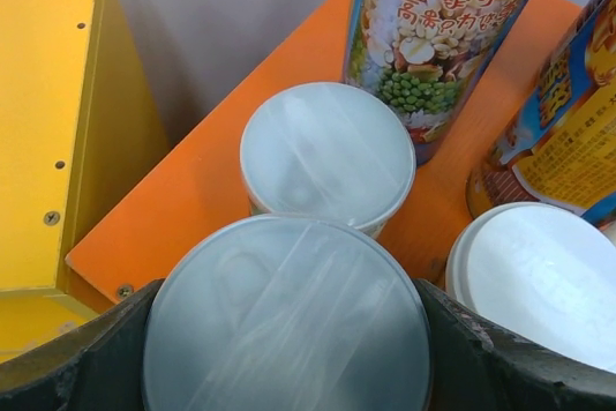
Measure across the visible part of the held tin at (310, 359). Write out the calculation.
True size ≈ 7.1 cm
Edges: (143, 359), (429, 359)
Size in the image = 429 − 143 = 286 px
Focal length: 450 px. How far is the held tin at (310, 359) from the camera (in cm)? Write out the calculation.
Depth = focal length × true size / size in the image = 450 × 7.1 / 286 = 11.2 cm
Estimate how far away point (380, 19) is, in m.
0.170
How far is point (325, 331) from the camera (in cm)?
11.4
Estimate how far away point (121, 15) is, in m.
0.348
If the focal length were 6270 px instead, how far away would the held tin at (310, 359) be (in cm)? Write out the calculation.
Depth = focal length × true size / size in the image = 6270 × 7.1 / 286 = 155.7 cm
